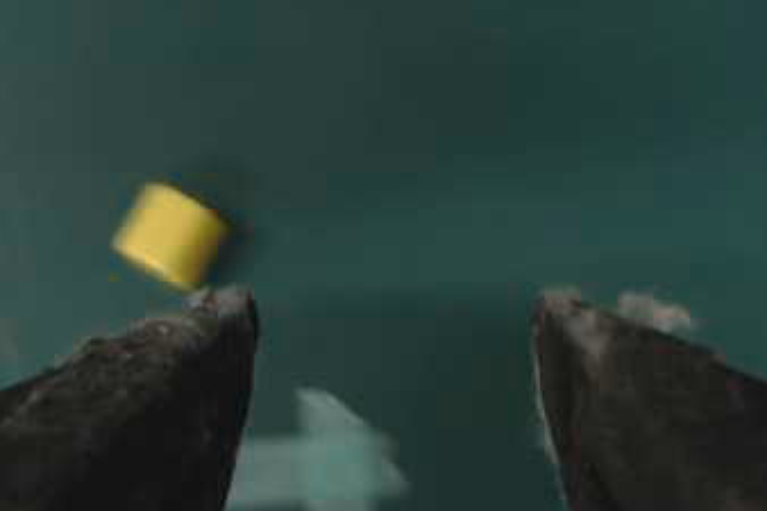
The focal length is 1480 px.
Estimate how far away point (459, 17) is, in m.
0.296
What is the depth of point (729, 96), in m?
0.299
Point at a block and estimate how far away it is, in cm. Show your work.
Pixel: (171, 235)
Edge pixels: (152, 275), (196, 198)
Apparent span = √((196 − 152)² + (275 − 198)²) = 89 px
Real span ≈ 1.6 cm
Distance = focal length × real span ÷ apparent span = 1480 × 1.6 ÷ 89 = 26.6 cm
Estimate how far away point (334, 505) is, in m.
0.276
